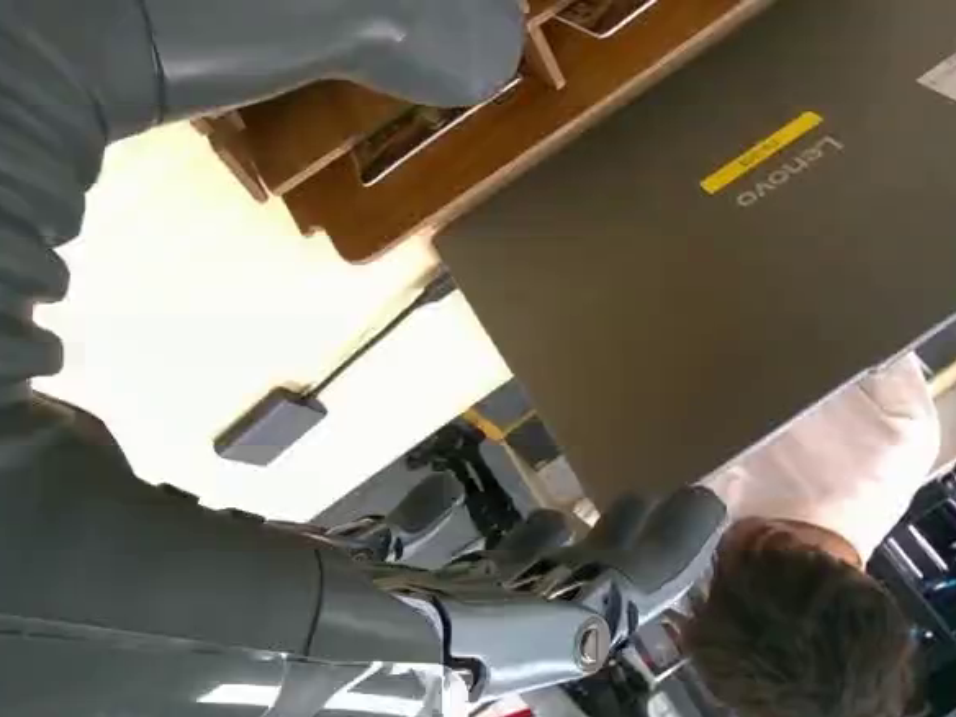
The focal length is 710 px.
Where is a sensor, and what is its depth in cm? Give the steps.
Location: (274, 426)
Edges: (231, 459), (305, 397)
Size in pixels = √((305 − 231)² + (459 − 397)²) = 97 px
True size ≈ 7.3 cm
Depth = focal length × true size ÷ size in pixels = 710 × 7.3 ÷ 97 = 53.4 cm
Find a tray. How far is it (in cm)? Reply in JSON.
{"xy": [392, 164], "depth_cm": 20.8}
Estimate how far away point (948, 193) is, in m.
0.32
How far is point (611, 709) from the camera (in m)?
1.80
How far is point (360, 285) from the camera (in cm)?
46.6
